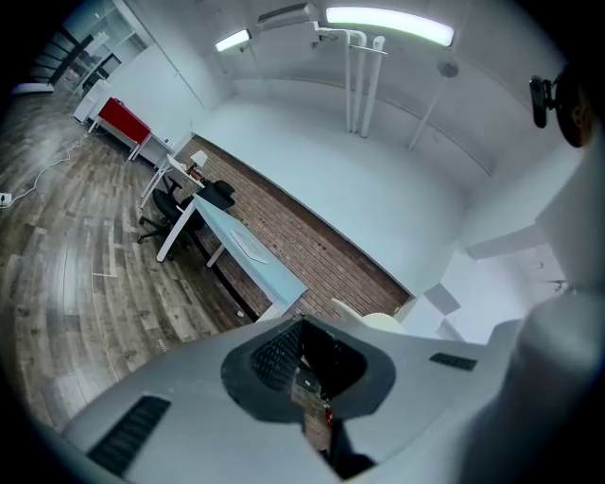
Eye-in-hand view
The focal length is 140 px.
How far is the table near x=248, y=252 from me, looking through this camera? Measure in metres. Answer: From where the picture was taken, the table near x=248, y=252 is about 0.90 m away.
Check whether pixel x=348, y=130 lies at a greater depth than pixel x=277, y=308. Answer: yep
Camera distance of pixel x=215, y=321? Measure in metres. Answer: In this image, the depth of pixel x=215, y=321 is roughly 1.13 m.
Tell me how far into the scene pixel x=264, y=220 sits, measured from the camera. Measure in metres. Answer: From the viewpoint of this photo, pixel x=264, y=220 is 1.84 m away.
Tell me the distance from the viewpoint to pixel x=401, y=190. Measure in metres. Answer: The camera sees pixel x=401, y=190 at a depth of 1.51 m.
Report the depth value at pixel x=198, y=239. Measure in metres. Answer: From where the picture was taken, pixel x=198, y=239 is about 1.97 m away.
